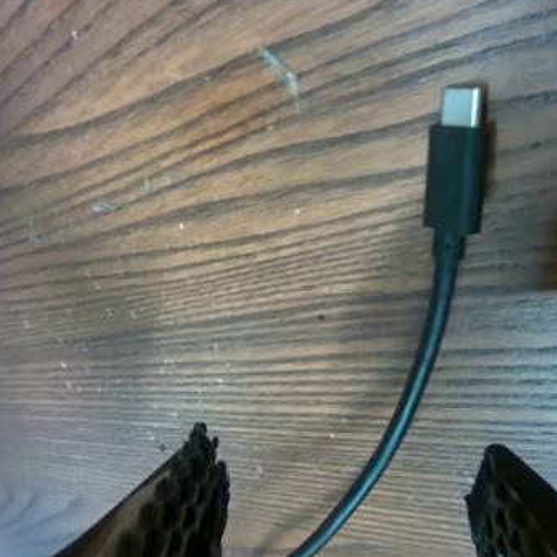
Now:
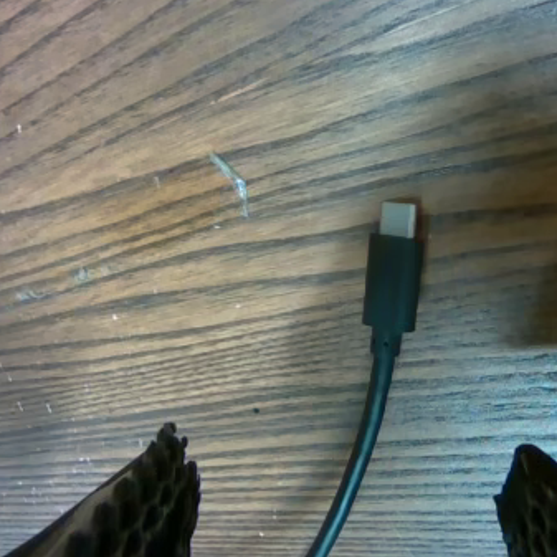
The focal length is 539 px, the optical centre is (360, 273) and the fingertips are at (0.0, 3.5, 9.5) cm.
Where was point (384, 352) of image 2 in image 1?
[446, 257]
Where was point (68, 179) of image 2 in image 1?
[124, 86]
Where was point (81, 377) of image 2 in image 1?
[158, 285]
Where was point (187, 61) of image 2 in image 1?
out of view
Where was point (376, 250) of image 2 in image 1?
[435, 145]
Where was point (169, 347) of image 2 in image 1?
[234, 255]
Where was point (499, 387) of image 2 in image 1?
out of view
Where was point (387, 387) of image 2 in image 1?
[451, 294]
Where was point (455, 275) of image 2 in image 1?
[527, 168]
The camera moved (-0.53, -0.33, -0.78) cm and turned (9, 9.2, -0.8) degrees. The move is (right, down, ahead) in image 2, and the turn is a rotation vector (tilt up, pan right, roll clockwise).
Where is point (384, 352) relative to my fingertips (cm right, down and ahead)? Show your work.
Match in image 1: (446, 257)
Lens distortion: small
Without the rotation = (446, 257) rotated by (-9, -9.2, 0.8) degrees = (359, 342)
Shift in x = 359 − 384 = -25 px
Pixels from centre = 359 − 360 = -1 px
Depth = (focal length × move right − pixels from centre × move ahead) / shift = (539 × (-0.53) − (-1) × (-0.78)) / (-25) = (-285.67 − 0.78) / (-25) = -286.45 / (-25) = 11.5 cm
Right of the camera = (x − centre x) × depth / focal length = (384 − 360) × 11.5 / 539 = 0.5 cm
Down from the camera = (y − centre y) × depth / focal length = (352 − 273) × 11.5 / 539 = 1.7 cm
From the fingertips = (right, down, depth) − fingertips = (0.5, 1.7, 11.5) − (0.0, 3.5, 9.5) = (0.5, -1.8, 2.0) cm
If I closed now, would that point be between the fingertips? no
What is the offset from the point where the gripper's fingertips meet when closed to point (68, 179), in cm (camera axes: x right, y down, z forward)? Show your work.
Match in image 1: (124, 86)
Lens distortion: small
Without the rotation = (124, 86) rotated by (-9, -9.2, 0.8) degrees = (28, 161)
Shift in x = 28 − 68 = -40 px
Pixels from centre = 28 − 360 = -332 px
Depth = (focal length × move right − pixels from centre × move ahead) / shift = (539 × (-0.53) − (-332) × (-0.78)) / (-40) = (-285.67 − 258.96) / (-40) = -544.63 / (-40) = 13.6 cm
Right of the camera = (x − centre x) × depth / focal length = (68 − 360) × 13.6 / 539 = -7.4 cm
Down from the camera = (y − centre y) × depth / focal length = (179 − 273) × 13.6 / 539 = -2.4 cm
From the fingertips = (right, down, depth) − fingertips = (-7.4, -2.4, 13.6) − (0.0, 3.5, 9.5) = (-7.4, -5.9, 4.1) cm
If I closed now, would that point be between the fingertips? no
